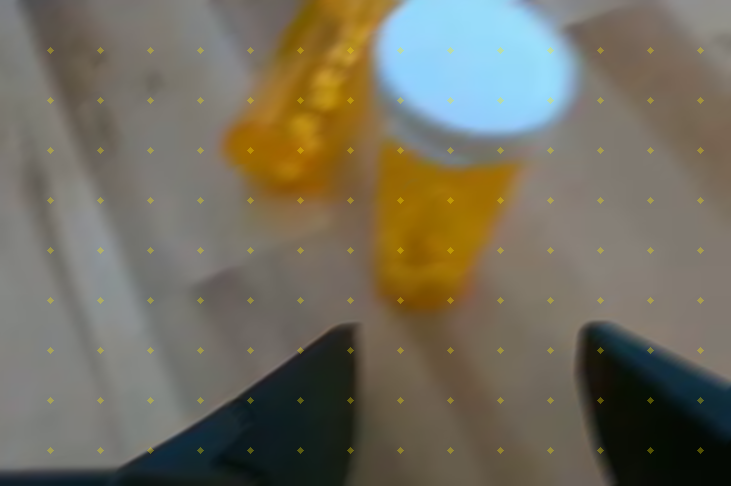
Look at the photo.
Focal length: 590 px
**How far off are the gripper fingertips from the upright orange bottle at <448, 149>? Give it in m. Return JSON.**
{"result_m": 0.046}

